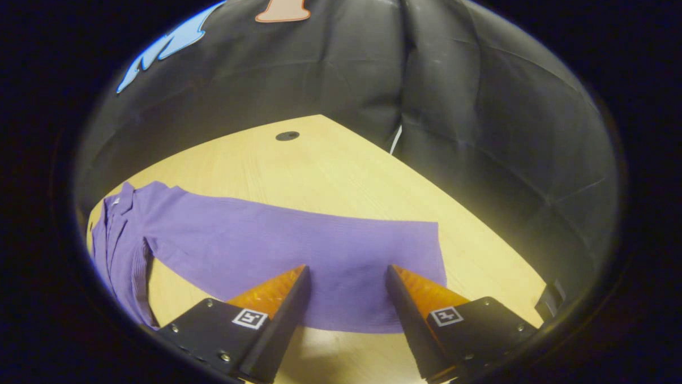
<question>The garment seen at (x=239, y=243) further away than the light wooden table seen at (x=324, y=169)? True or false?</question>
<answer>False</answer>
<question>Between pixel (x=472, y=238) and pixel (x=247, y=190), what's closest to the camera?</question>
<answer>Pixel (x=472, y=238), I think.</answer>
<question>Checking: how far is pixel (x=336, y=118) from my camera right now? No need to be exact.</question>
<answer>Maybe 21 inches.</answer>
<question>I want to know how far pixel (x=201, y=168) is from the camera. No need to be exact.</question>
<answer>Around 10 inches.</answer>
